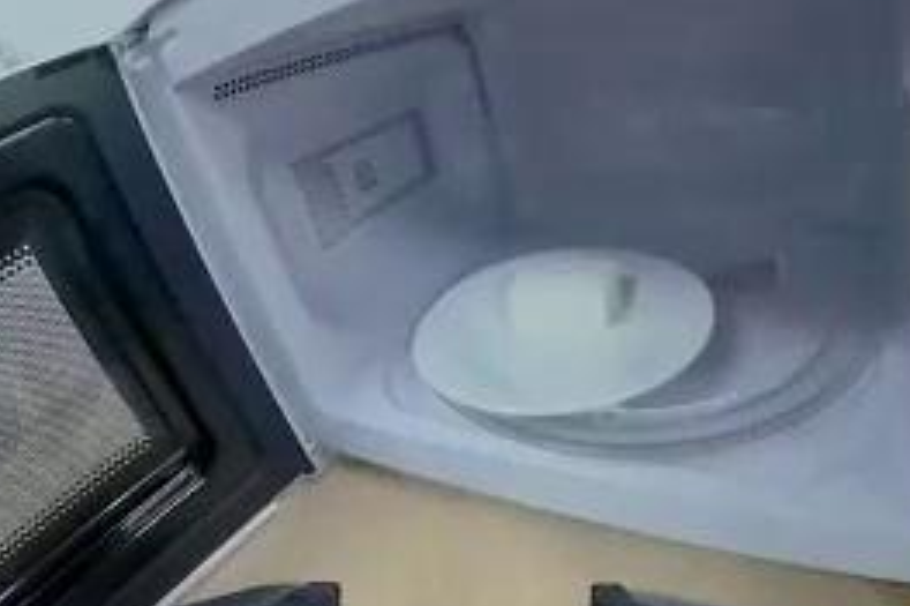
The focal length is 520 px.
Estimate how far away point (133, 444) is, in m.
0.22
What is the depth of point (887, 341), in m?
0.21
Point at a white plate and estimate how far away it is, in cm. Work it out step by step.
Location: (569, 323)
Endpoints: (416, 334), (711, 334)
Size in the image = 711 - 416 = 295 px
Actual size ≈ 14.9 cm
Distance from the camera = focal length * actual size / size in the image = 520 * 14.9 / 295 = 26.3 cm
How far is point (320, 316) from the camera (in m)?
0.27
